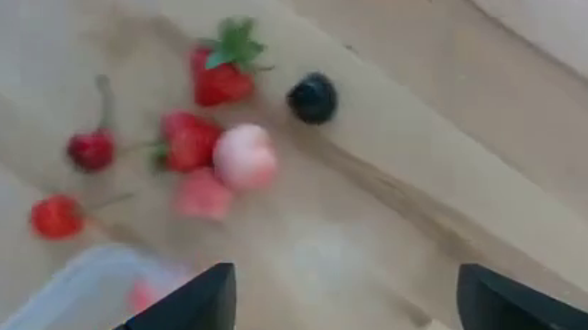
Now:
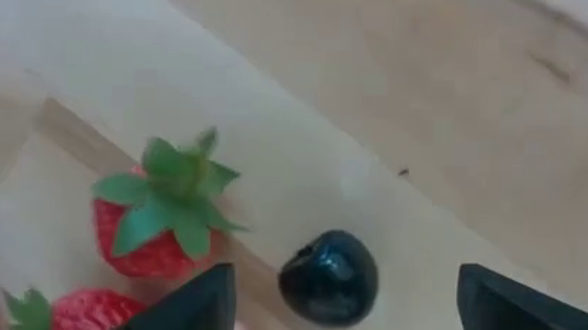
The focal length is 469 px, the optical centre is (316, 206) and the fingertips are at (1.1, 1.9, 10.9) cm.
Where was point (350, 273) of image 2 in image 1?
[323, 94]
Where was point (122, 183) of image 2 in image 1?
[206, 42]
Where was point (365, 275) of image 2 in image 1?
[331, 91]
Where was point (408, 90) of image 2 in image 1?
[351, 3]
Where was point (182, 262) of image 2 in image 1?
[236, 81]
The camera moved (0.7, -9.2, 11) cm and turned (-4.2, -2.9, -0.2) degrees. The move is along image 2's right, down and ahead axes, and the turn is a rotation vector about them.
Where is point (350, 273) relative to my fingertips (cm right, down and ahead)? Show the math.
In image 1: (323, 94)
Lens distortion: small
Without the rotation = (323, 94) rotated by (4.2, 2.9, 0.2) degrees = (348, 57)
Disparity in y = 57 - 273 = -216 px
Pixels from centre = 57 - 206 = -149 px
Depth = (focal length * move down - pixels from centre * move ahead) / disparity = (469 * (-9.2) - (-149) * 11) / (-216) = (-4314.8 - (-1639)) / (-216) = -2675.8 / (-216) = 12.4 cm
Right of the camera = (x - centre x) * depth / focal length = (350 - 316) * 12.4 / 469 = 0.9 cm
Down from the camera = (y - centre y) * depth / focal length = (273 - 206) * 12.4 / 469 = 1.8 cm
Offset = (right, down, depth) - fingertips = (0.9, 1.8, 12.4) - (1.1, 1.9, 10.9) = (-0.2, -0.1, 1.5) cm
Is that point where the fingertips would close? maybe
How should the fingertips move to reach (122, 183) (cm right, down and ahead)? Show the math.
In image 1: (206, 42)
Lens distortion: small
Without the rotation = (206, 42) rotated by (4.2, 2.9, 0.2) degrees = (229, 4)
Disparity in y = 4 - 183 = -179 px
Pixels from centre = 4 - 206 = -202 px
Depth = (focal length * move down - pixels from centre * move ahead) / disparity = (469 * (-9.2) - (-202) * 11) / (-179) = (-4314.8 - (-2222)) / (-179) = -2092.8 / (-179) = 11.7 cm
Right of the camera = (x - centre x) * depth / focal length = (122 - 316) * 11.7 / 469 = -4.8 cm
Down from the camera = (y - centre y) * depth / focal length = (183 - 206) * 11.7 / 469 = -0.6 cm
Offset = (right, down, depth) - fingertips = (-4.8, -0.6, 11.7) - (1.1, 1.9, 10.9) = (-5.9, -2.5, 0.8) cm
Is that point where the fingertips would close? no
